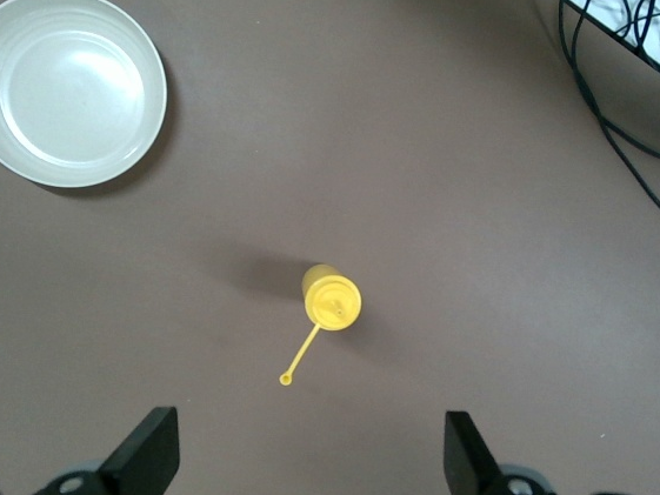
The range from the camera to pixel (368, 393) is 536 millimeters.
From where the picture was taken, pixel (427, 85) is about 527 millimeters away.
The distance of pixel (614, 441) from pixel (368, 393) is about 328 millimeters.
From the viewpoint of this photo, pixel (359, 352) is 533 millimeters away.
